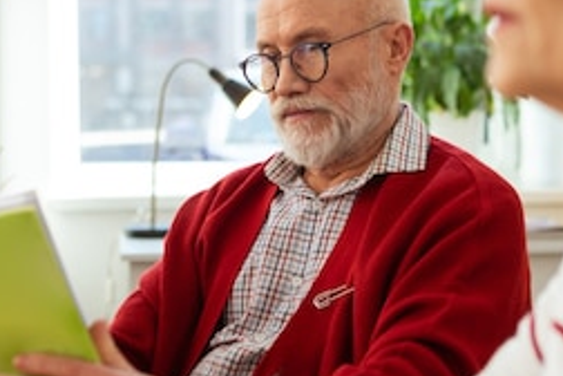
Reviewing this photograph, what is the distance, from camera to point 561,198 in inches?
153

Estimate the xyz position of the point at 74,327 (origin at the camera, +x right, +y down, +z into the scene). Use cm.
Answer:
(-19, 13, 111)

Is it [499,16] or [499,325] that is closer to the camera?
[499,16]

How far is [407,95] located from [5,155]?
1.30 m

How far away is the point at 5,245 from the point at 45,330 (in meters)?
0.11

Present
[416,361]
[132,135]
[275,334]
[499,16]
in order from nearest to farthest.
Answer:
[499,16]
[416,361]
[275,334]
[132,135]

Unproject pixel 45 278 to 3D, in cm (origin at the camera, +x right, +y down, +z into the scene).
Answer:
(-21, 8, 106)

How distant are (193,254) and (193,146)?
86.1 inches

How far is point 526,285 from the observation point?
5.61 feet

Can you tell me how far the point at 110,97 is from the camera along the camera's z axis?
4114 millimetres

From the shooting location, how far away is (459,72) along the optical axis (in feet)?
12.2

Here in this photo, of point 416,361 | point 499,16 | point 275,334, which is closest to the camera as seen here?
point 499,16

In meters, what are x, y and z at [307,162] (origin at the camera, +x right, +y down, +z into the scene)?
(0.04, -0.04, 1.97)

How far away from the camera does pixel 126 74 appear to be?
13.5 ft

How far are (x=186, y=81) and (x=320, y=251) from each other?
2.38 metres

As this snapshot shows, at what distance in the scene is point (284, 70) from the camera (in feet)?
6.68

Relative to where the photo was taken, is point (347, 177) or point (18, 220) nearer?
point (18, 220)

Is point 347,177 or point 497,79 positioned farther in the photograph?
point 347,177

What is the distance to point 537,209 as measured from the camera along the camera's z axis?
389 cm

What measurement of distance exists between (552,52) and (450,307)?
2.50 ft

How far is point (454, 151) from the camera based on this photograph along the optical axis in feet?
6.11

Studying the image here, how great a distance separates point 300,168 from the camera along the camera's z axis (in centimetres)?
206

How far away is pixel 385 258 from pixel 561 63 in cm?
87
